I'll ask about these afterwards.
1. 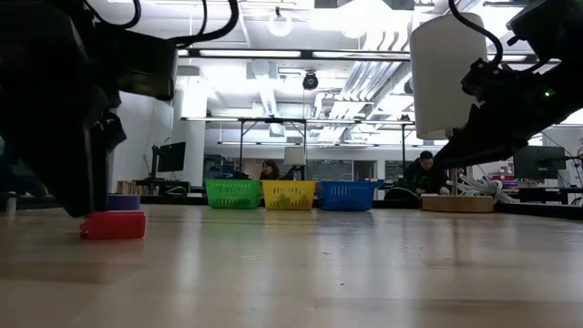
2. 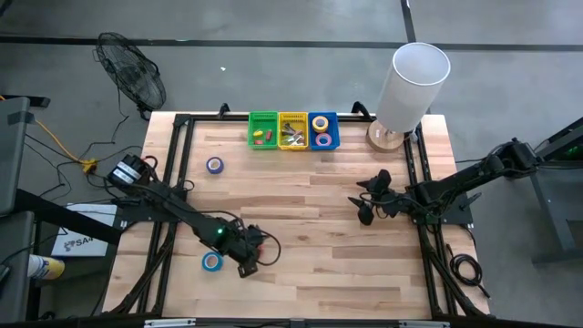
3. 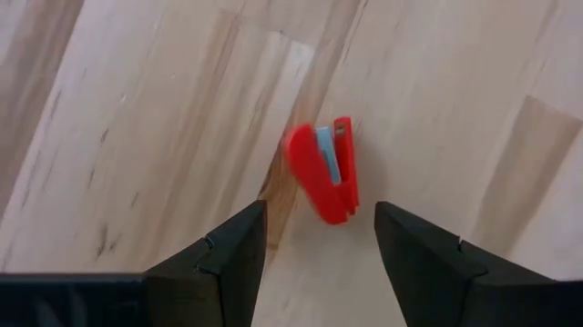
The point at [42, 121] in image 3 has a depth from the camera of 11.3 cm.
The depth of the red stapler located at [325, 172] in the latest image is 10.9 cm.
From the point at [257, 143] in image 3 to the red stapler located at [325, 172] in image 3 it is 3.3 cm.
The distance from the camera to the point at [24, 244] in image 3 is 11.4 cm.
